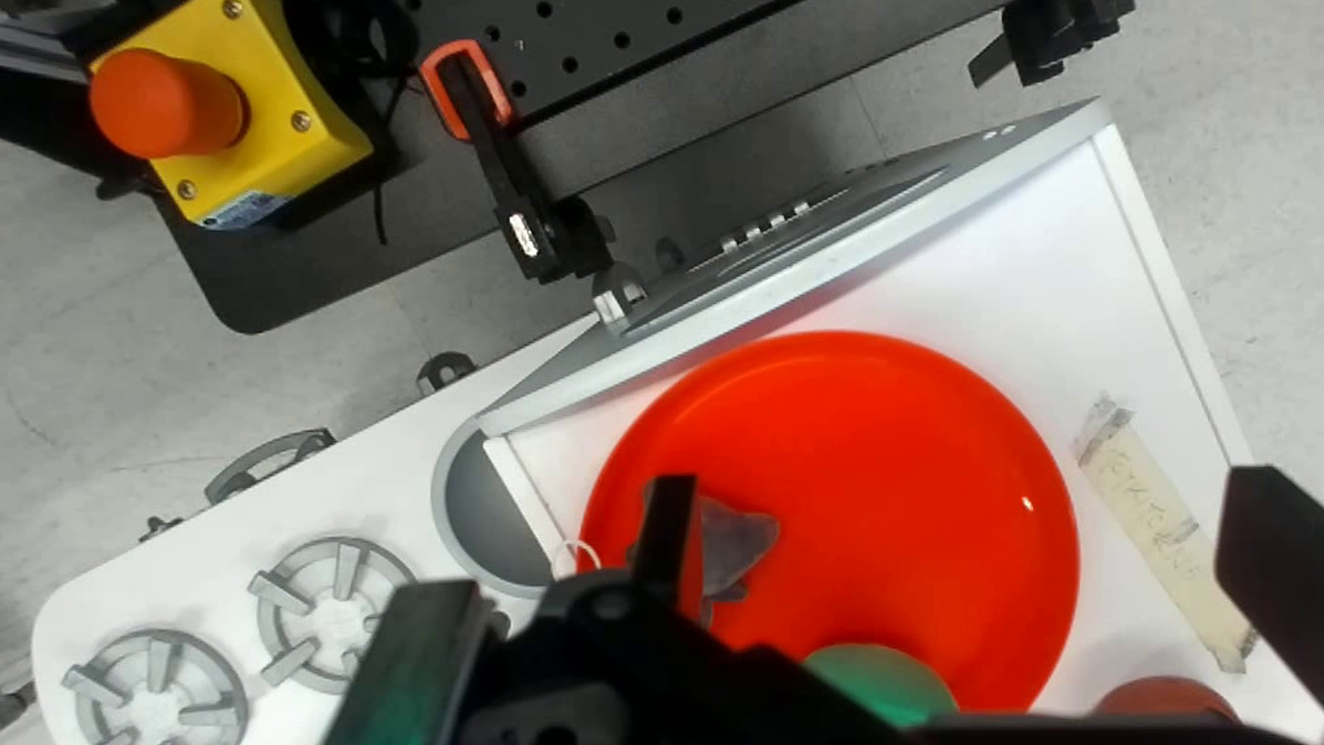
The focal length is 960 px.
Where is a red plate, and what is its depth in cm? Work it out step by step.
Location: (836, 431)
Edge pixels: (622, 440), (1077, 564)
Span in the image = √((1077 - 622)² + (564 - 440)²) = 472 px
Real span ≈ 17.3 cm
Distance = focal length × real span / span in the image = 960 × 17.3 / 472 = 35.2 cm
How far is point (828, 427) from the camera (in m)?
0.352
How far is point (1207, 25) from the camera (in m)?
1.096
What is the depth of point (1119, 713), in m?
0.373
